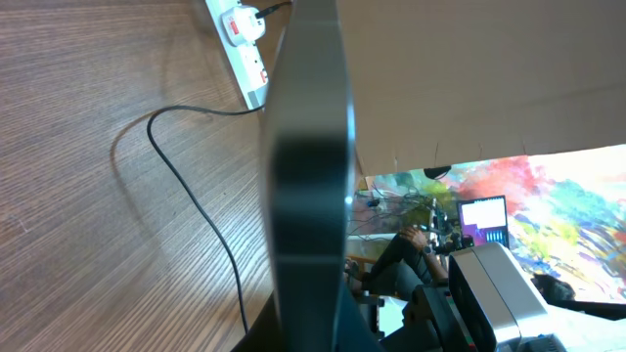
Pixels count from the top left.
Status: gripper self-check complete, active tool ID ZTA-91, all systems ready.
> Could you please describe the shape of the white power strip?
It is a long, narrow rectangular bar.
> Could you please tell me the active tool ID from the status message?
The active tool ID is ZTA-91.
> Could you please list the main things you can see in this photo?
I can see a wood-grain surface, a black cable, a white power strip with a plug, a dark blurry object up close, a laptop, a seated person and a colourful wall.
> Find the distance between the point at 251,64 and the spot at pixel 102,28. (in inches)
8.6 inches
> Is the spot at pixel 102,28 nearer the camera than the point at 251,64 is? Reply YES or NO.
YES
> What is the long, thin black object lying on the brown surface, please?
A black cable.
